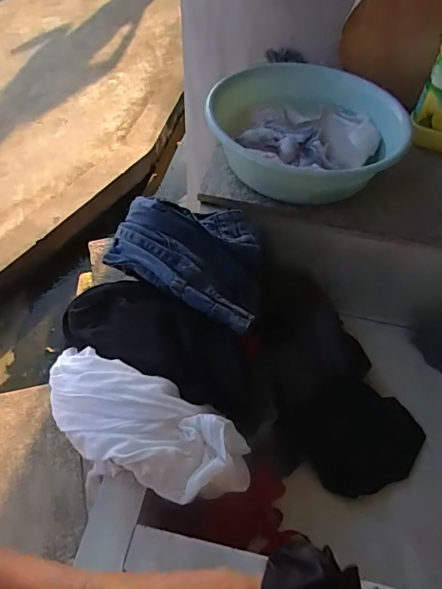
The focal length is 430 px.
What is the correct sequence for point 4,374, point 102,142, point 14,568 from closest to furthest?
point 14,568 → point 4,374 → point 102,142

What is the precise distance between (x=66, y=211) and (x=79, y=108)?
2.504 ft

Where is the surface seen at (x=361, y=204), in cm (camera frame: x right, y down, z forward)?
(21.7, -13.9, 66.3)

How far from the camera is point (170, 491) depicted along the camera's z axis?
40.3cm

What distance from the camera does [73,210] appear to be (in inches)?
69.21

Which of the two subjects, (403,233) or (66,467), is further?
(66,467)

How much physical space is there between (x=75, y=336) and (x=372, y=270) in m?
0.489

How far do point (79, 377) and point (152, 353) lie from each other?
0.076 metres

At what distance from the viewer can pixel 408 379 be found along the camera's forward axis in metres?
0.739

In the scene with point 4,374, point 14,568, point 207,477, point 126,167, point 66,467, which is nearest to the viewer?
point 14,568

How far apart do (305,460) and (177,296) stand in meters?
0.330

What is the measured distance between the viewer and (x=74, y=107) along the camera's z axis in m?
2.192

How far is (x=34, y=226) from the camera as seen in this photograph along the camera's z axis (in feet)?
5.504

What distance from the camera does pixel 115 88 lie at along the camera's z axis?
2330mm

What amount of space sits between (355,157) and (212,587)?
0.588 metres

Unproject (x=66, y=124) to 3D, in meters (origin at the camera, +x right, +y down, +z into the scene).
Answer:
(-0.772, -0.848, 2.149)

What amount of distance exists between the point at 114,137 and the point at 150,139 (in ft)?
0.667

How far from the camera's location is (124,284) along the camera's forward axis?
19.42 inches

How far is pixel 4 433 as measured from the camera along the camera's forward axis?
1.184 m

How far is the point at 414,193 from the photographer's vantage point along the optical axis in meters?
0.685

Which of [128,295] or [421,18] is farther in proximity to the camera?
[421,18]

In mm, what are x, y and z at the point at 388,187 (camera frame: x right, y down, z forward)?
(266, -171, 684)

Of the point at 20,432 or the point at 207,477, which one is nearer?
the point at 207,477
